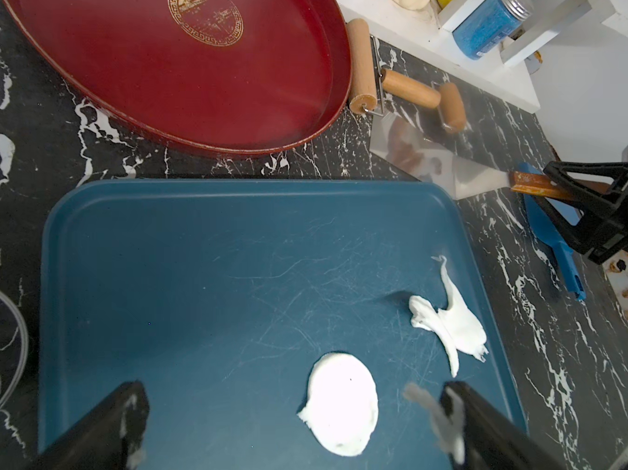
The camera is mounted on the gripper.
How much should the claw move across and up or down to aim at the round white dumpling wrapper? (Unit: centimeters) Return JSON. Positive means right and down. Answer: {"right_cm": 3.3, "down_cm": 12.5}
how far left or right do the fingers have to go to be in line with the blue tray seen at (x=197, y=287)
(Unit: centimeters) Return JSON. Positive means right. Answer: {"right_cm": -6.7}
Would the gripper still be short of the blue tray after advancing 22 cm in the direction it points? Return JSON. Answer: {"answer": false}
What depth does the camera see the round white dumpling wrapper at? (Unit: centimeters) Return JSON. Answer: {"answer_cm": 22.7}
